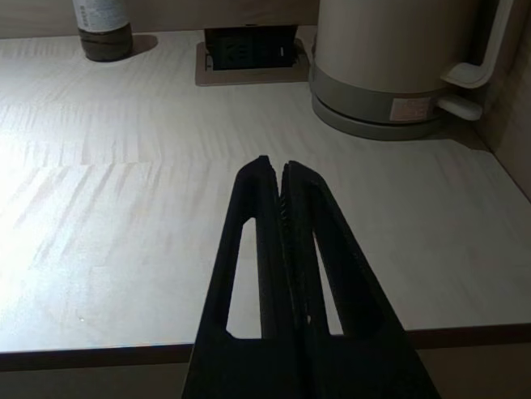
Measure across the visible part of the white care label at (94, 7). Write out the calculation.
Physical span ≈ 5.9 cm
Edge pixels: (74, 11), (124, 3)
Span in the image = √((124 - 74)² + (11 - 3)²) = 51 px
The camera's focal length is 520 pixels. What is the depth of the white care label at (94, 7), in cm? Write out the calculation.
Depth = focal length × physical span / span in the image = 520 × 5.9 / 51 = 60.2 cm
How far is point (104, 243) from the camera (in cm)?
39.4
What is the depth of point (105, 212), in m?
0.424
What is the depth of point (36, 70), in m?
0.640
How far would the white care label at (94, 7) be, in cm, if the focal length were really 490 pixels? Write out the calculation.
Depth = focal length × physical span / span in the image = 490 × 5.9 / 51 = 56.7 cm
